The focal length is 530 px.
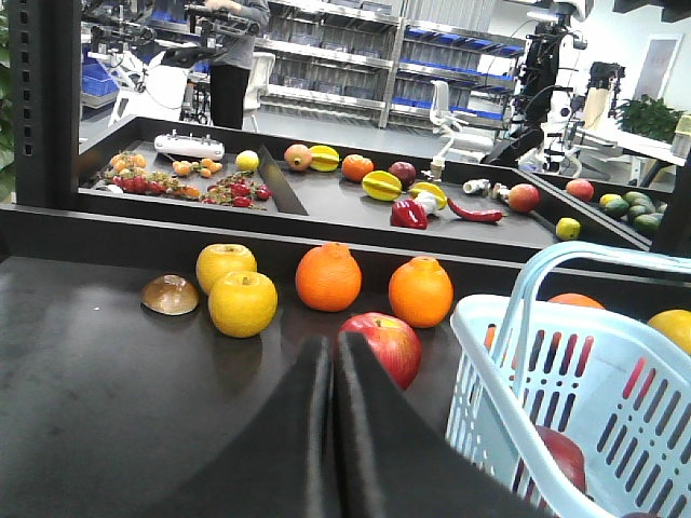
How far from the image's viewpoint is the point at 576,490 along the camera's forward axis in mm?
284

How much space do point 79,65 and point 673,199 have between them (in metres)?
0.96

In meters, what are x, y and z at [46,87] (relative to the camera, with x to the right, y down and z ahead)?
(-0.381, -0.191, 0.705)

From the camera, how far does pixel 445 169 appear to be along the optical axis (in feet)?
5.27

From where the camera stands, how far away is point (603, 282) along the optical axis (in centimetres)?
87.5

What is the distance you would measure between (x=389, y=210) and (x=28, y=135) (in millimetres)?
759

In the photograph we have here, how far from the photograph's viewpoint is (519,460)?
353 millimetres

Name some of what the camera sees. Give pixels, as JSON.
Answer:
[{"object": "basket", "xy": [507, 346]}]

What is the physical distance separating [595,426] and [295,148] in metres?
1.07

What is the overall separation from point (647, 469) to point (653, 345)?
0.10 meters

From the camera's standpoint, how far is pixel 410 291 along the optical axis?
71.5 centimetres

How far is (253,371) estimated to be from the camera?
0.58 meters

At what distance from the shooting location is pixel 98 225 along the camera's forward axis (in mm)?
740

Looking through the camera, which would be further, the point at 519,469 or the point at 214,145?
the point at 214,145

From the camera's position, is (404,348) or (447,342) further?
(447,342)

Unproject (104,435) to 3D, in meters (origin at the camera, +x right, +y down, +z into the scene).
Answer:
(-0.199, 0.172, 0.457)

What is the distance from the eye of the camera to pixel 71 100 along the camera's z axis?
29.22 inches
